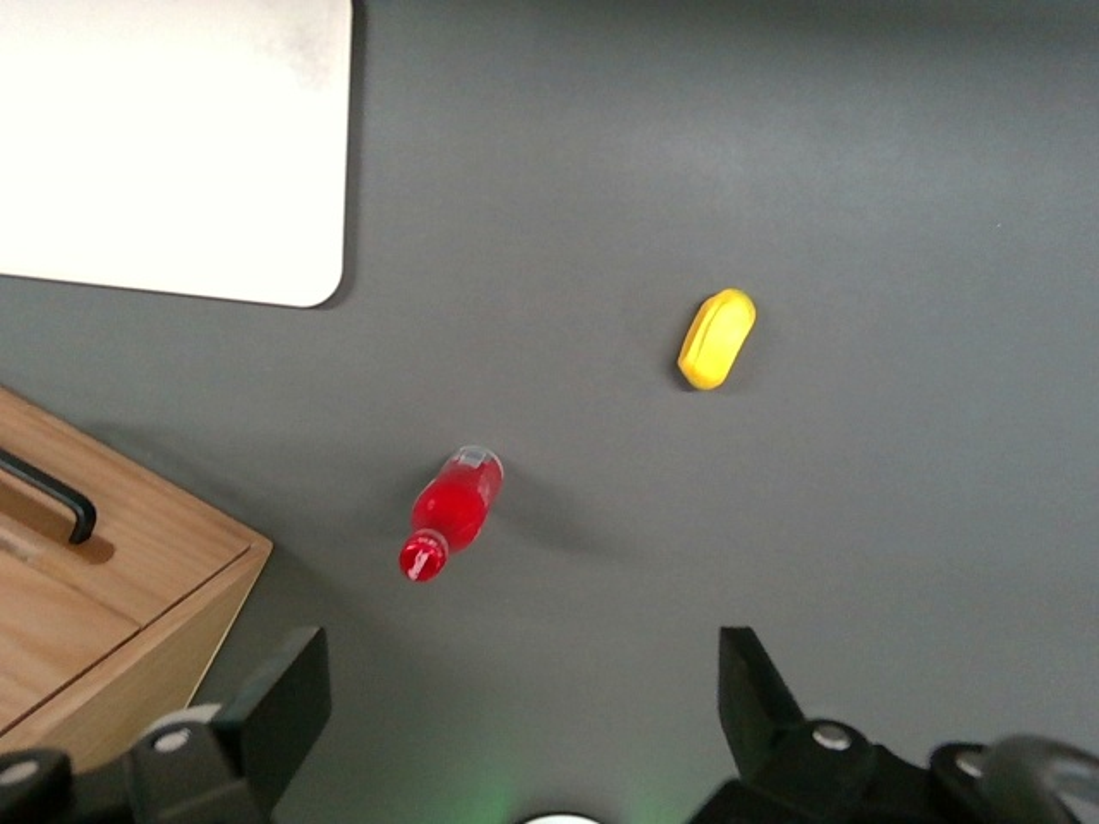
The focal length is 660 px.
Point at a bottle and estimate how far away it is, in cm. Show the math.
Position in the image: (452, 507)
Edges: (423, 492), (476, 536)
Apparent span = √((476 − 423)² + (536 − 492)²) = 69 px
Actual span ≈ 5.0 cm
Distance from the camera = focal length × actual span ÷ apparent span = 660 × 5.0 ÷ 69 = 47.8 cm
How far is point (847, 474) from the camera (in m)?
0.579
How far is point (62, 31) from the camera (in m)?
0.525
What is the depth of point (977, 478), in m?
0.575
